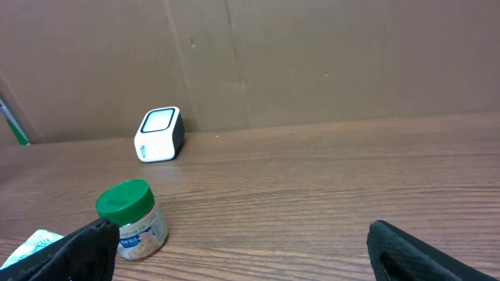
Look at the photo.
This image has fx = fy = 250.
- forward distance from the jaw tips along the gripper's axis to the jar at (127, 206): 0.162 meters
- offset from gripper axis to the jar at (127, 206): left by 0.141 meters, down by 0.122 meters
